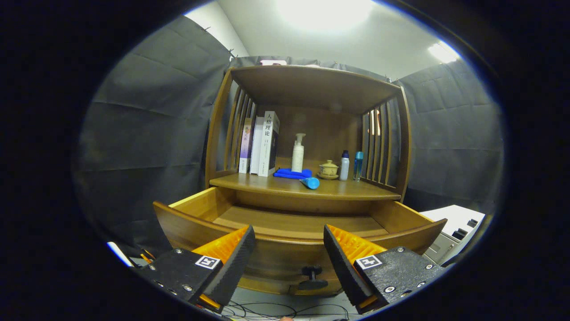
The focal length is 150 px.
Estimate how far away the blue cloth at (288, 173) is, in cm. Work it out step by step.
Real span ≈ 13.9 cm
Edge pixels: (274, 173), (311, 174)
Apparent span = √((311 - 274)² + (174 - 173)²) = 37 px
Distance = focal length · real span / apparent span = 150 · 13.9 / 37 = 56.4 cm
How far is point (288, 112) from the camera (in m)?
0.655
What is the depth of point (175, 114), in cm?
66.3
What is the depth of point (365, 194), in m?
0.329
